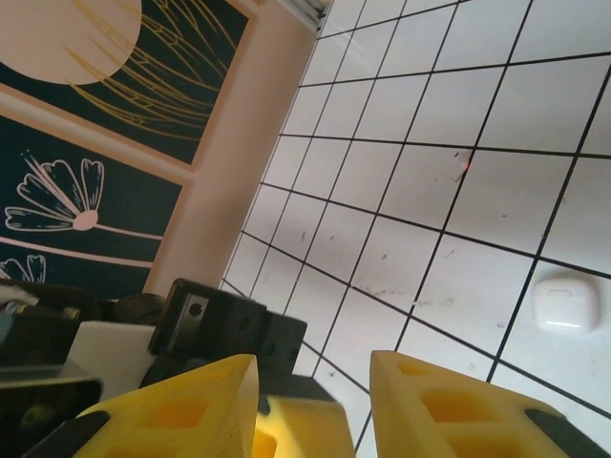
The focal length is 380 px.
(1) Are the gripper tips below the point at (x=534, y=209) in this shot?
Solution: yes
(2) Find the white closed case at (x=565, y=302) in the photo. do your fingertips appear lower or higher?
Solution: lower
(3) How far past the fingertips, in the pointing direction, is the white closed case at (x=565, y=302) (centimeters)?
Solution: 18.3 centimeters
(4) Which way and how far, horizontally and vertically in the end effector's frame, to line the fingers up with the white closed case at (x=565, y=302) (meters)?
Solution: 0.212 meters to the right / 0.117 meters down
